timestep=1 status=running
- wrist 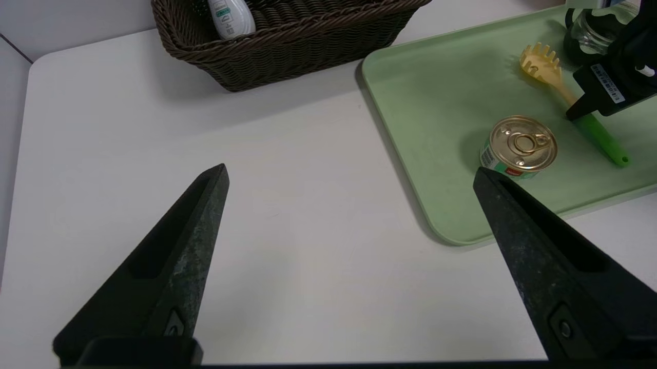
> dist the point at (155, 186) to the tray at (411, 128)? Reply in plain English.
A straight line from the point at (155, 186) to the tray at (411, 128) would be 301 mm long.
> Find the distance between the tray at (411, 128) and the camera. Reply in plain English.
The image puts the tray at (411, 128) at a depth of 386 mm.
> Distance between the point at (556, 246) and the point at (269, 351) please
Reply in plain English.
The Euclidean distance from the point at (556, 246) to the point at (269, 351) measures 270 mm.
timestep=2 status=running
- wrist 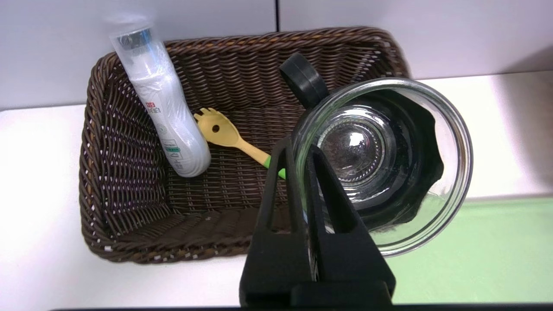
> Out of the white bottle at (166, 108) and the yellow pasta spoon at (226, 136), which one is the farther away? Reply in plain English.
Between the white bottle at (166, 108) and the yellow pasta spoon at (226, 136), the greater distance from the camera belongs to the yellow pasta spoon.
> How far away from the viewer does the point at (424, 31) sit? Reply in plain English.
Measured from the camera, the point at (424, 31) is 284 mm away.
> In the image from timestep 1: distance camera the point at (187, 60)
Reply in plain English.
The distance between the lens and the point at (187, 60) is 321 mm.
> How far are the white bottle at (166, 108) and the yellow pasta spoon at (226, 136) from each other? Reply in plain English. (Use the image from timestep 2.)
The distance of the white bottle at (166, 108) from the yellow pasta spoon at (226, 136) is about 85 mm.
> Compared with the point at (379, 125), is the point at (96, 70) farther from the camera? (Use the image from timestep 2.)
yes
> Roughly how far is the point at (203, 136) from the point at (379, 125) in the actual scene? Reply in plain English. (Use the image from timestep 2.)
In the real scene, the point at (203, 136) and the point at (379, 125) are separated by 207 mm, point to point.
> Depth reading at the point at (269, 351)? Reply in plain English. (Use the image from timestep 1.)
Looking through the camera, the point at (269, 351) is about 292 mm away.
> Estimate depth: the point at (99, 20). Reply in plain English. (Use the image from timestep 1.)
The z-distance from the camera to the point at (99, 20) is 455 mm.
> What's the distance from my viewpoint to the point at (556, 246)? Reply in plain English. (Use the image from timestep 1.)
Along the camera's viewing axis, the point at (556, 246) is 84 mm out.
